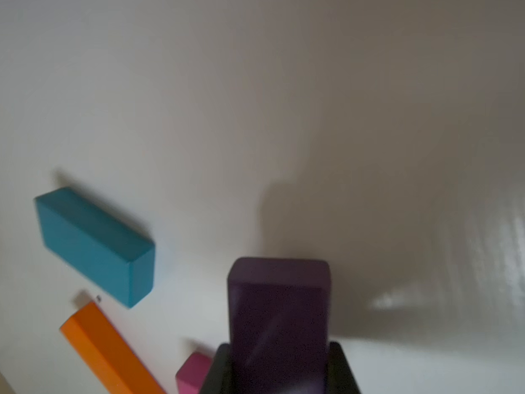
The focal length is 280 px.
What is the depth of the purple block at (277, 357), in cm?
8.6
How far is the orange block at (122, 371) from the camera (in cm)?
18.2
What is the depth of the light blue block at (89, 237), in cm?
12.6
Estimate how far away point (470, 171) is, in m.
0.071
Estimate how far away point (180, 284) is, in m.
0.133
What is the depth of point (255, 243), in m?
0.107
